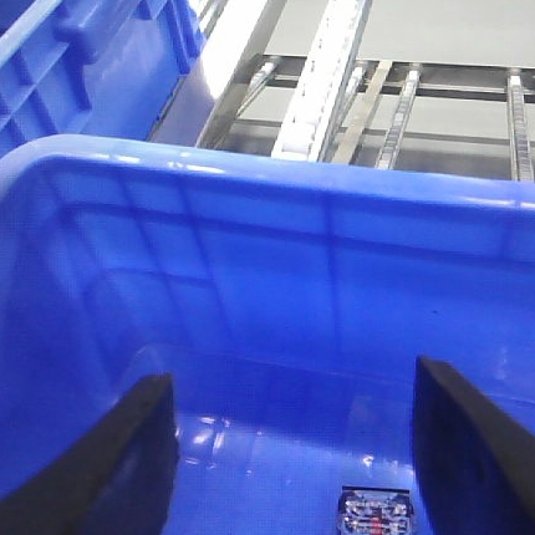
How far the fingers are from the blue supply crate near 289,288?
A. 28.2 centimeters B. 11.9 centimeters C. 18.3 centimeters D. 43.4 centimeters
C.
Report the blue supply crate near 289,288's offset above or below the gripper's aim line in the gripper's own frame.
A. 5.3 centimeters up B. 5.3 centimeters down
B.
